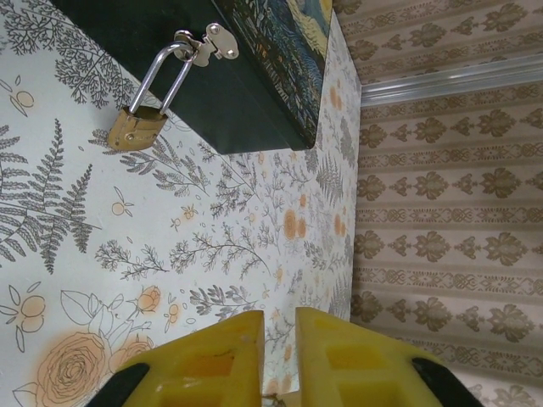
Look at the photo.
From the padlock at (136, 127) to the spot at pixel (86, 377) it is 14.3 centimeters.
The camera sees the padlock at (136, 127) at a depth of 18.8 centimeters.
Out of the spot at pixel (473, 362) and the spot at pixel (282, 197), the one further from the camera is the spot at pixel (473, 362).
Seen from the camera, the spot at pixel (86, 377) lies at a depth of 18.1 centimeters.
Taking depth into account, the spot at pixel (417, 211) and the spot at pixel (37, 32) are 74.5 centimeters apart.
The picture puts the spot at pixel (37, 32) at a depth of 16.2 centimeters.
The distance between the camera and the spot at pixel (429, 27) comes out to 66.9 centimeters.
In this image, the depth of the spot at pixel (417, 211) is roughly 75.3 centimeters.
